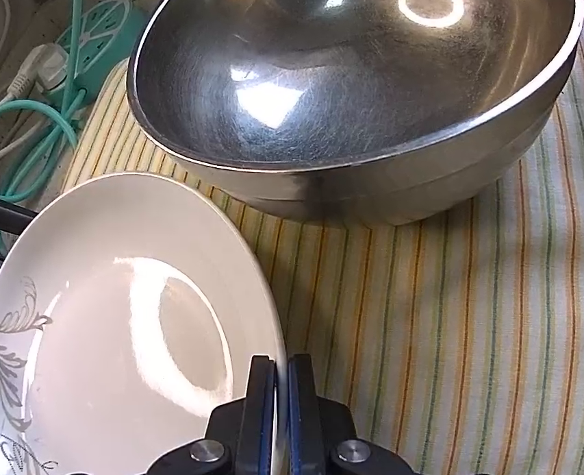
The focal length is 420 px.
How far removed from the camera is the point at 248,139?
140 mm

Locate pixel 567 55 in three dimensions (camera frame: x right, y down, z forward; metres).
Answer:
(0.061, -0.041, 0.073)

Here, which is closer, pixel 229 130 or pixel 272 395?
pixel 272 395

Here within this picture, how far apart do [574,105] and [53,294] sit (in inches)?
10.05

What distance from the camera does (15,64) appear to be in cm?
36.1

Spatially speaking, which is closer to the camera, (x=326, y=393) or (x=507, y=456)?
(x=507, y=456)

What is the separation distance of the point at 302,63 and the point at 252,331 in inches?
3.87

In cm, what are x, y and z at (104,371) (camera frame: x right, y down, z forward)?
(-8.4, 5.9, 16.9)

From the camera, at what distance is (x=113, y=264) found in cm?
18.1

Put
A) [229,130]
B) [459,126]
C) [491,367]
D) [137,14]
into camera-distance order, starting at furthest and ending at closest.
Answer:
1. [137,14]
2. [229,130]
3. [491,367]
4. [459,126]

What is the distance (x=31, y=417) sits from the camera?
0.563 ft

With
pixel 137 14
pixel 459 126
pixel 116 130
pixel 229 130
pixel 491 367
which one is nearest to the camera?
pixel 459 126

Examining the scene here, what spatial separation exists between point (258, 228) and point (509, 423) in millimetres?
118

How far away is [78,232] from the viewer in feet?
0.595

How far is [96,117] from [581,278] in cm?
26.4

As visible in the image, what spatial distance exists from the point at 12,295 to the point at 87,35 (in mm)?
251

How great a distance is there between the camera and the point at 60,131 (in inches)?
11.25

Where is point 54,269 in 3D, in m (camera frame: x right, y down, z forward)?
(-0.119, 0.015, 0.188)

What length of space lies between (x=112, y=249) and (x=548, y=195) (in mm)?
180

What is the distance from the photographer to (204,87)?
143mm

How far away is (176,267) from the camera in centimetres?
16.7

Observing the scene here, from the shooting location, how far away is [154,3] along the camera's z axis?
1.145 feet

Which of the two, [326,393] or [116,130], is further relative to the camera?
[116,130]
